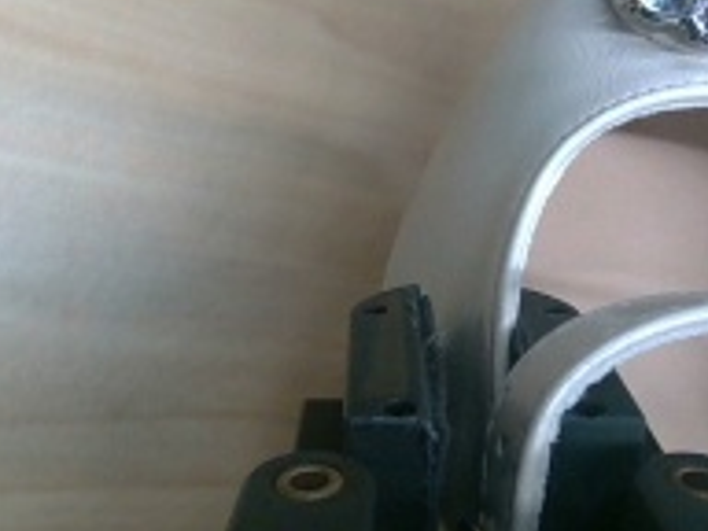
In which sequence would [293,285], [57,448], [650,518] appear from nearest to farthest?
[650,518]
[57,448]
[293,285]

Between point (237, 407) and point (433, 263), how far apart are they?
0.06 metres

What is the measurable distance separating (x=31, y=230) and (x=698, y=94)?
0.12 m

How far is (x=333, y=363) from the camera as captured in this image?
17.5 cm

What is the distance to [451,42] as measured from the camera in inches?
8.57

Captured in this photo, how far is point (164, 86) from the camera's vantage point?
180 millimetres

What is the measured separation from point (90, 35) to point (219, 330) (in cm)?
6.9

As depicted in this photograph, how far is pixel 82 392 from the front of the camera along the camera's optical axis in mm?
153

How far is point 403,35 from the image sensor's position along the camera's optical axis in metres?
0.21

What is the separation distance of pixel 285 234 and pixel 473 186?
68 mm

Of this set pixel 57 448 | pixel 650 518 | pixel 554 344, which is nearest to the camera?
pixel 650 518

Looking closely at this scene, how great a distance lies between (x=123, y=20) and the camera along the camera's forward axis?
181 mm

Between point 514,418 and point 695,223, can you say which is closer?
point 514,418

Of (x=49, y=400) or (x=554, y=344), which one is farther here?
(x=49, y=400)

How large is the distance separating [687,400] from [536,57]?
0.233 ft

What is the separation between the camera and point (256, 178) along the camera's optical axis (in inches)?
7.16

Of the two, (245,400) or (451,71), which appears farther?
(451,71)

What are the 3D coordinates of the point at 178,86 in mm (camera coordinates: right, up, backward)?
(-38, 39, -181)

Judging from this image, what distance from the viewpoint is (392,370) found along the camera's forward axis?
8.7cm

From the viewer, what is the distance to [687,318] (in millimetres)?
87

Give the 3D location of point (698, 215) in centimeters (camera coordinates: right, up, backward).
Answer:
(6.9, 1.0, -15.9)

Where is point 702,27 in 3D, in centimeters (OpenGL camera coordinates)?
(5.3, 3.6, -12.3)

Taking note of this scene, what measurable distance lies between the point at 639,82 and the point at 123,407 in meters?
0.11
